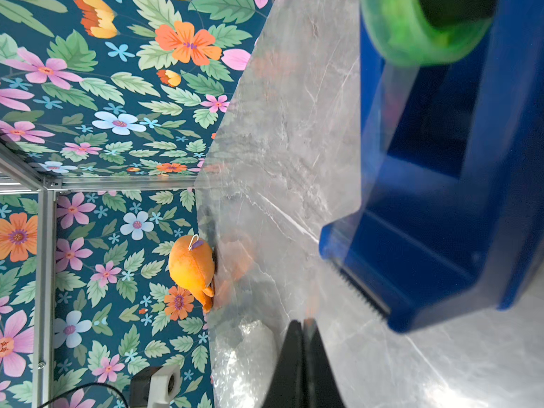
Q: I want to know how far point column 333, row 351 is from point column 302, row 312. Use meters.
A: approximately 0.051 metres
Q: How far away does point column 194, row 121 sit from the point where this was shot in meters?
A: approximately 0.534 metres
Q: distance from camera to point column 126, row 245 in meters?
A: approximately 0.798 metres
Q: Say the depth of point column 71, row 318. Use meters.
A: approximately 0.715 metres
Q: What's the distance to point column 333, row 351 from the camera position in meters?
A: approximately 0.203 metres
Q: Distance of point column 304, row 338 from the lens in meters?
A: approximately 0.083 metres
